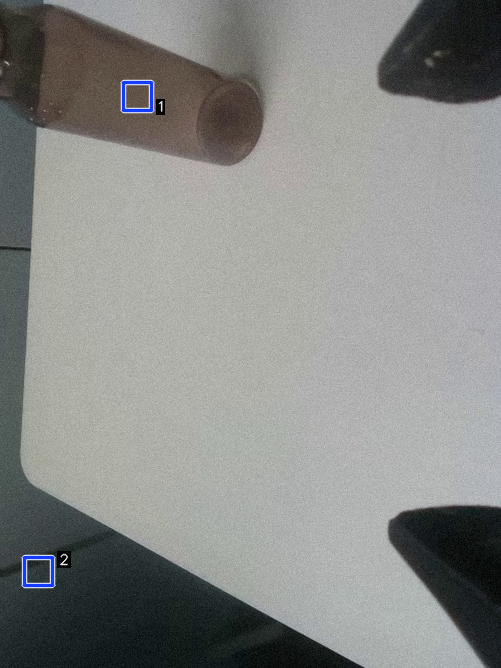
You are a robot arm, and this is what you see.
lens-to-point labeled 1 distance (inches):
14.2
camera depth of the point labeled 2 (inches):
31.5
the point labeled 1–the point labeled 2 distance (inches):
25.5
